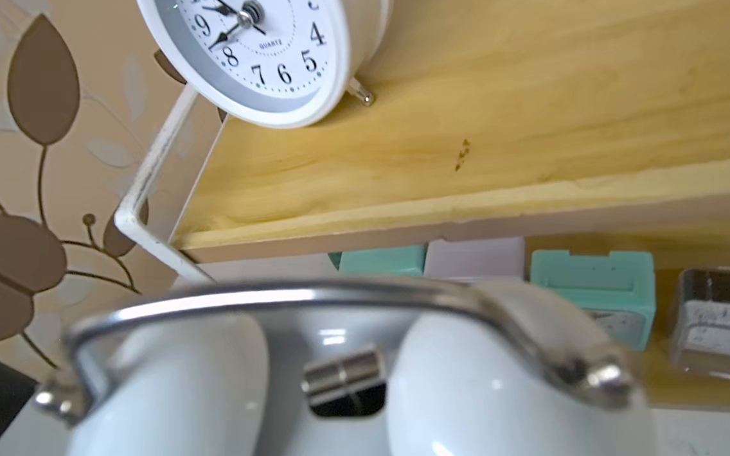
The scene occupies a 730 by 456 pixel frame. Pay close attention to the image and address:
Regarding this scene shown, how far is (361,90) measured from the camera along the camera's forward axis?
0.182m

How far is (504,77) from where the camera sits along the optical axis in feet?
0.536

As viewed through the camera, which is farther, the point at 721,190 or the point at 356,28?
the point at 356,28

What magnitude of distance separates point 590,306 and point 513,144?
0.383ft

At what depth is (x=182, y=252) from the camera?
18.7 cm

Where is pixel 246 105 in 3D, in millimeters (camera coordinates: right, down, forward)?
(-48, -47, 181)

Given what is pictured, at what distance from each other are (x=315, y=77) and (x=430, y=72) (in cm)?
4.9

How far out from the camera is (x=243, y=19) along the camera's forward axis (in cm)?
15.7

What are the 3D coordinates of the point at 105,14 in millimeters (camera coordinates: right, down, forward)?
(-375, -287, 648)

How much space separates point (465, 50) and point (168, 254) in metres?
0.148

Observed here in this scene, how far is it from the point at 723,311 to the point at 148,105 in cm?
75.3

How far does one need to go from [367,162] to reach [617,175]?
8.5 centimetres

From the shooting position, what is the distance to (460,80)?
17.3 cm

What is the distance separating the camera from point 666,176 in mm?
116

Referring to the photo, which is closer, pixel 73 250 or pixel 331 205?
pixel 331 205

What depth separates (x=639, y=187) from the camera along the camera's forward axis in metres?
0.118

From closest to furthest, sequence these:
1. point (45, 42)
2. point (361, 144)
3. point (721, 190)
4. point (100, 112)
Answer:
point (721, 190), point (361, 144), point (45, 42), point (100, 112)

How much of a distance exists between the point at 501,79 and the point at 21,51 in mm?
659

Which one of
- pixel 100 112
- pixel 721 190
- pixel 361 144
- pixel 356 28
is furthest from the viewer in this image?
pixel 100 112

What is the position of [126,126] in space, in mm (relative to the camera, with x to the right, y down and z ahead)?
(-365, -144, 681)

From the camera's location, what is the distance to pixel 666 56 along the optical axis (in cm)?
13.9

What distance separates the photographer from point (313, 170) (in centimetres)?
17.7

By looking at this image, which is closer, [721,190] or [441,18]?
[721,190]
